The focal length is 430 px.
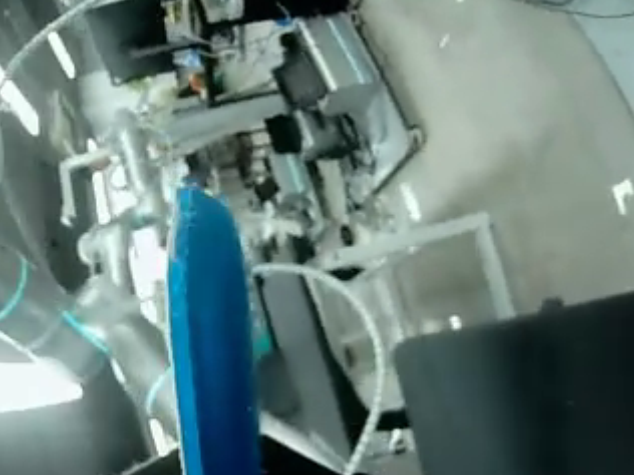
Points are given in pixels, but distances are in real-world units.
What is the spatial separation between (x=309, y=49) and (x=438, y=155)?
0.74 m

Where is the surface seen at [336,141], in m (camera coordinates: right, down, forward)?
(0.114, -0.522, 2.267)

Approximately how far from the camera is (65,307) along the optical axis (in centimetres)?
45.0

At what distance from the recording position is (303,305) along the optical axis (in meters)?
1.28

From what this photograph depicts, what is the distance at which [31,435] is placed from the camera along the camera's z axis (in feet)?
10.10

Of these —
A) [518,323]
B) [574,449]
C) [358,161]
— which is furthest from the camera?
[358,161]

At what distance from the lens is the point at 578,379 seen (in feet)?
0.84

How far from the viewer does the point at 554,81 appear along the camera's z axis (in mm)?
955

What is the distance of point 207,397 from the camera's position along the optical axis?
0.07m

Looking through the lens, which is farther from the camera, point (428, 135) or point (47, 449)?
point (47, 449)

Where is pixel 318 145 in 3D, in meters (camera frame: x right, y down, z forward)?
(0.016, -0.500, 2.267)

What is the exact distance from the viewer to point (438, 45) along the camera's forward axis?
4.612ft

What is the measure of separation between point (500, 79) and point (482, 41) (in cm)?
13.7

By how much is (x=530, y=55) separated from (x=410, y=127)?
0.76 metres

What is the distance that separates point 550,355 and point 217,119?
6.304 ft

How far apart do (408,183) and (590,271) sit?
3.546 ft

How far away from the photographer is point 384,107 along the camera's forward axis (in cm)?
180.4

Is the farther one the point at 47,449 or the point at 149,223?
the point at 47,449

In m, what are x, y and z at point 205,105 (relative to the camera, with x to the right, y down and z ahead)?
(-0.533, -0.679, 2.013)

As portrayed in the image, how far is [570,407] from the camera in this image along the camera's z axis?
26.6cm

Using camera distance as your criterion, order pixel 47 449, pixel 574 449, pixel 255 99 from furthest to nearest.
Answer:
pixel 47 449, pixel 255 99, pixel 574 449

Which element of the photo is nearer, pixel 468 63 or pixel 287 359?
pixel 468 63

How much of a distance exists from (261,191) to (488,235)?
2453 mm
